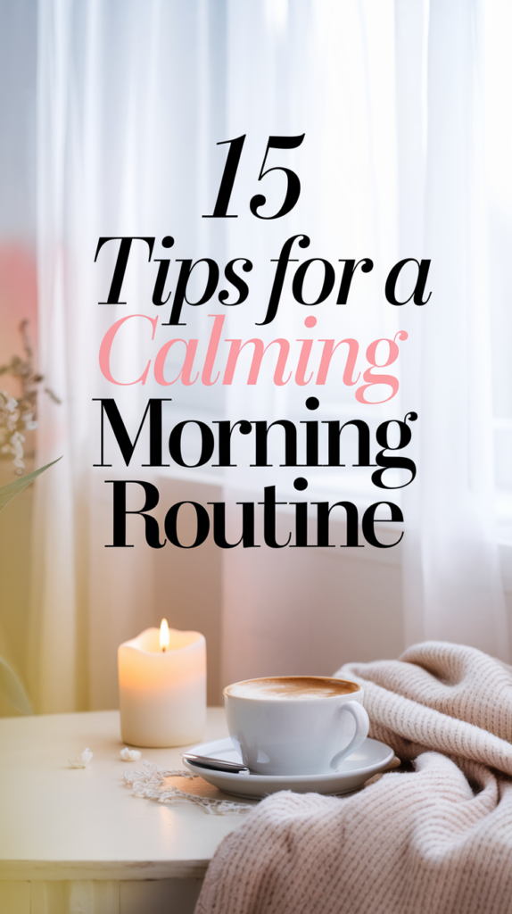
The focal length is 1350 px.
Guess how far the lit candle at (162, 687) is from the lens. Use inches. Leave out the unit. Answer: 45.8
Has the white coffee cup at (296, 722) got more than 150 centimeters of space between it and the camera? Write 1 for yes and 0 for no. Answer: 0
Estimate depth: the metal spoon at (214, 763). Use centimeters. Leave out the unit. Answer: 103.4
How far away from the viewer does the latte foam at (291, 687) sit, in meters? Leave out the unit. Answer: 1.072
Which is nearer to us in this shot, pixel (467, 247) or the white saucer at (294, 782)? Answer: white saucer at (294, 782)
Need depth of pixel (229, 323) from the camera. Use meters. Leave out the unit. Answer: 1.496
